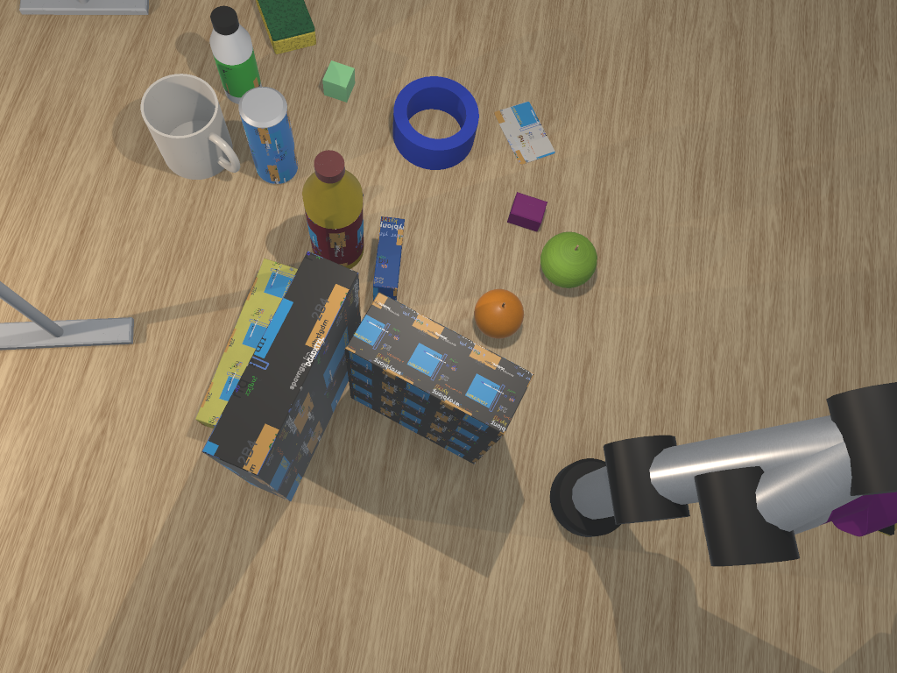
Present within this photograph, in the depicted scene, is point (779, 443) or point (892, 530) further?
point (892, 530)

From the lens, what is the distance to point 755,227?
980 mm

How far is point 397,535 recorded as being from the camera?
0.816 meters

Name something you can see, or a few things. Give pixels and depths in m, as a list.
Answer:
- box (388,257): 0.841 m

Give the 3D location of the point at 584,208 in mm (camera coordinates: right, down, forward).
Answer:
(179, -169, 963)

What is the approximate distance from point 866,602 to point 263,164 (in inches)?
34.49

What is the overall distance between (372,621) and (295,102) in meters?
0.653

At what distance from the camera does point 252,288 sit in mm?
847

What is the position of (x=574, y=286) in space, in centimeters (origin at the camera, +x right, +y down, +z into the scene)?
(15.4, -6.2, 89.4)

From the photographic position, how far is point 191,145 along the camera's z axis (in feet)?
2.787

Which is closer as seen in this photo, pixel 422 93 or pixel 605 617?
pixel 605 617

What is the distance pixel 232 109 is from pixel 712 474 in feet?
2.431

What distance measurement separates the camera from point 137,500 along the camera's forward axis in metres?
0.800

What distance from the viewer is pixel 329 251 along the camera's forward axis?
844 millimetres

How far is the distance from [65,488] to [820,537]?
862 mm

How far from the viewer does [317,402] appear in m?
0.711

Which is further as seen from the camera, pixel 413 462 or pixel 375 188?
pixel 375 188

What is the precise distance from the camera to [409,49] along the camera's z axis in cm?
101.0
